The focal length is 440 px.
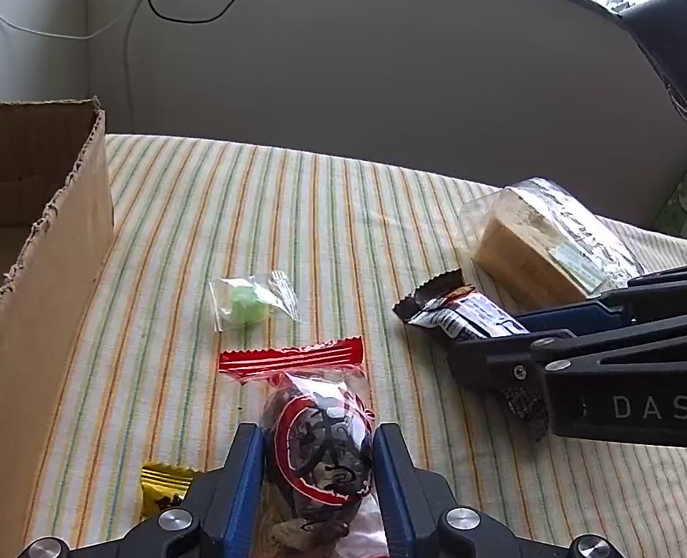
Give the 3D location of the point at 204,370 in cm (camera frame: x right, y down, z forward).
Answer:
(-5.0, 3.2, 14.9)

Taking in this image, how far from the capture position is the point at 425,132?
0.66m

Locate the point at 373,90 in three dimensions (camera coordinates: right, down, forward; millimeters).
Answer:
(46, -280, 610)

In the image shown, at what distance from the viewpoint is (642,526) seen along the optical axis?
134 mm

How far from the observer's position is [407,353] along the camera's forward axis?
0.578 ft

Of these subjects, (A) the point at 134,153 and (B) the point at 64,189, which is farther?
(A) the point at 134,153

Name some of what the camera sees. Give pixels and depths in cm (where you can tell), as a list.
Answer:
- striped cloth (328, 220): 22.6 cm
- cardboard box (41, 306): 10.1 cm
- red-trimmed clear snack packet (320, 471)

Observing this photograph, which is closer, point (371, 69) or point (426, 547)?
point (426, 547)

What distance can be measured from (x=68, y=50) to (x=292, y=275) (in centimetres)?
55.2

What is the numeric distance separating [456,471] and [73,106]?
0.21 metres

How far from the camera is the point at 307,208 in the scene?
230 millimetres

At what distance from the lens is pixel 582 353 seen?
10.8cm

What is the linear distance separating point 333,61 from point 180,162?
426 mm

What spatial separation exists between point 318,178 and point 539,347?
170 mm

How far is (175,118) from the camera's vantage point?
0.61 metres

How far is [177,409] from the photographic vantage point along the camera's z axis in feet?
0.45

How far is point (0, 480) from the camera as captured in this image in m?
0.07
